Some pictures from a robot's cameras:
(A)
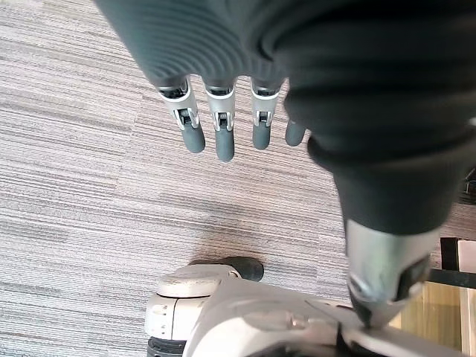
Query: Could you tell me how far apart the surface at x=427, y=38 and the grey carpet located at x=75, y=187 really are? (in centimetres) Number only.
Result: 64.0
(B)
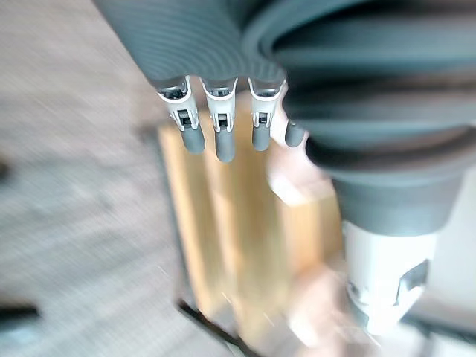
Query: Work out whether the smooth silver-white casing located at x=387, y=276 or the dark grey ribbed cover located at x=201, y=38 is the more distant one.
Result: smooth silver-white casing
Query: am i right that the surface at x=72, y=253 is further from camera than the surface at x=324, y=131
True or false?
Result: true
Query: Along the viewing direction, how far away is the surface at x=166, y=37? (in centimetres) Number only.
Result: 6.0
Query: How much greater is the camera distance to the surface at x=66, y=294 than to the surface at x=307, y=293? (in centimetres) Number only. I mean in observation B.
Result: 17.5
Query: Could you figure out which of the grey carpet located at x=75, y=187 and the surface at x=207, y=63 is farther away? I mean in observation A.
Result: grey carpet located at x=75, y=187
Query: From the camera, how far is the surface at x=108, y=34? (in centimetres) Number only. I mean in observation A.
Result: 61.3
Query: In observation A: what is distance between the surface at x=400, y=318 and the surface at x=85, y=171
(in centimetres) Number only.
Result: 77.0
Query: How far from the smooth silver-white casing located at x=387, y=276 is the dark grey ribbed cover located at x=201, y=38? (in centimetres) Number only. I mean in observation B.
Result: 17.4
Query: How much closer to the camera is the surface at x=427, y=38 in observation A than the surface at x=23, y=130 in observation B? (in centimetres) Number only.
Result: 40.4
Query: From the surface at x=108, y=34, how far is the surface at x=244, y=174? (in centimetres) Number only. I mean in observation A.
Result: 53.2
